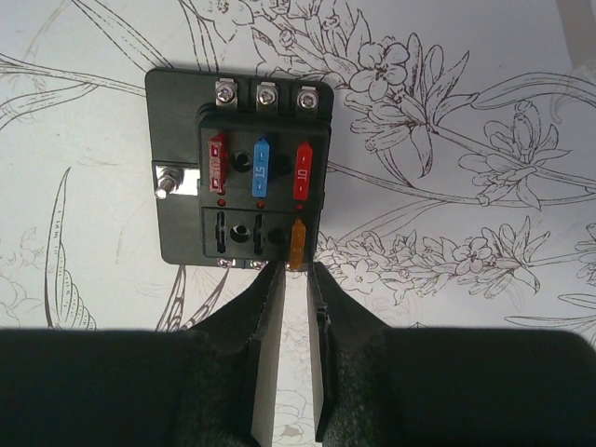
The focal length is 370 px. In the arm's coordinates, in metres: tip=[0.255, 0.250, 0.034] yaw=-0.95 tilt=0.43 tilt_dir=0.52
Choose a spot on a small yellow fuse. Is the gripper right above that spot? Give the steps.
Small yellow fuse: pixel (299, 230)
Going straight down, the gripper lands at: (287, 266)
Gap right in the image ≈ 0.005 m
Gap up in the image ≈ 0.016 m
Image right, in the arm's axes = (cos(yaw), sin(yaw)) = (cos(-0.95), sin(-0.95)) = (0.582, -0.813)
Image up, in the arm's axes = (-sin(yaw), cos(yaw)) = (0.813, 0.582)
Move = gap right * image right + gap up * image up = 0.005 * (0.582, -0.813) + 0.016 * (0.813, 0.582) = (0.016, 0.005) m
Goal = tip + move = (0.255, 0.250) + (0.016, 0.005) = (0.271, 0.255) m
Length of the move = sqrt(0.016^2 + 0.005^2) = 0.017 m
Lined up (within 0.02 m)? 0.017 < 0.02, so yes
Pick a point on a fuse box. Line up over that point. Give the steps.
Fuse box: pixel (240, 142)
Going straight down, the gripper lands at: (287, 266)
Gap right in the image ≈ -0.016 m
Gap up in the image ≈ 0.050 m
Image right, in the arm's axes = (cos(yaw), sin(yaw)) = (cos(-0.95), sin(-0.95)) = (0.582, -0.813)
Image up, in the arm's axes = (-sin(yaw), cos(yaw)) = (0.813, 0.582)
Move = gap right * image right + gap up * image up = -0.016 * (0.582, -0.813) + 0.050 * (0.813, 0.582) = (0.031, 0.042) m
Goal = tip + move = (0.255, 0.250) + (0.031, 0.042) = (0.286, 0.292) m
Length of the move = sqrt(0.031^2 + 0.042^2) = 0.052 m
Lined up already (within 0.02 m)? 0.052 >= 0.02, so no
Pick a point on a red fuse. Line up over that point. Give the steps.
Red fuse: pixel (304, 151)
Going straight down, the gripper lands at: (287, 266)
Gap right in the image ≈ 0.008 m
Gap up in the image ≈ 0.047 m
Image right, in the arm's axes = (cos(yaw), sin(yaw)) = (cos(-0.95), sin(-0.95)) = (0.582, -0.813)
Image up, in the arm's axes = (-sin(yaw), cos(yaw)) = (0.813, 0.582)
Move = gap right * image right + gap up * image up = 0.008 * (0.582, -0.813) + 0.047 * (0.813, 0.582) = (0.043, 0.021) m
Goal = tip + move = (0.255, 0.250) + (0.043, 0.021) = (0.298, 0.271) m
Length of the move = sqrt(0.043^2 + 0.021^2) = 0.048 m
Lined up already (within 0.02 m)? 0.048 >= 0.02, so no
